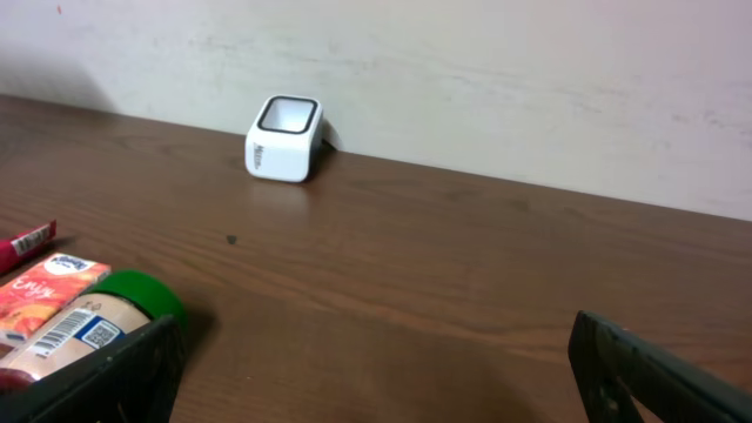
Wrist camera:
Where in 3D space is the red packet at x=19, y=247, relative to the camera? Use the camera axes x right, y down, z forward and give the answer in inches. -12.2, 1.3, 13.0
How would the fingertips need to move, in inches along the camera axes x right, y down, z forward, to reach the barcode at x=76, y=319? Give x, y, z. -6.6, 1.1, 4.7
